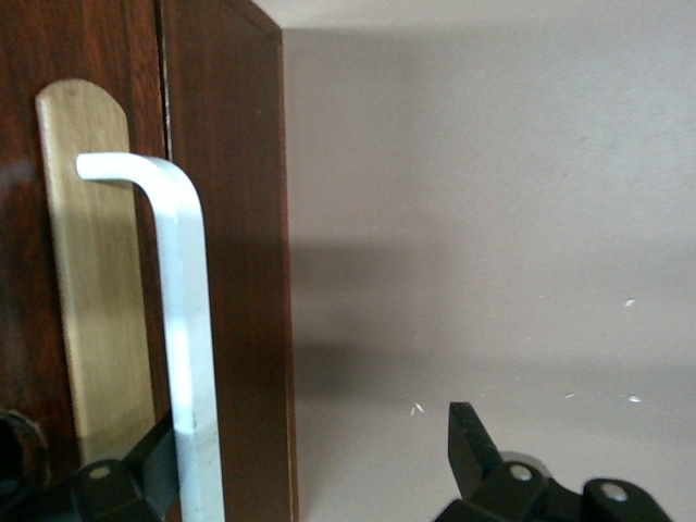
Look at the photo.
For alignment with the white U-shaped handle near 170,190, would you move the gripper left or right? Left
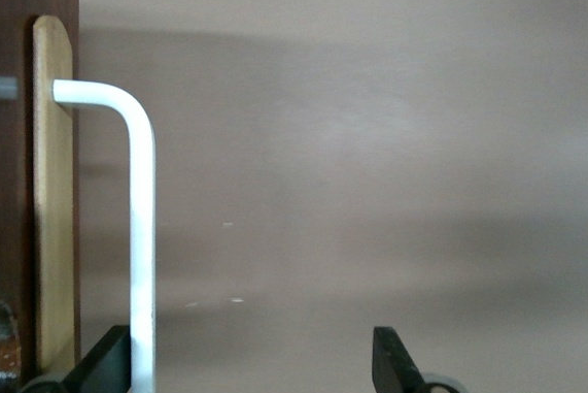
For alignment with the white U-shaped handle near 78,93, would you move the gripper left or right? Left
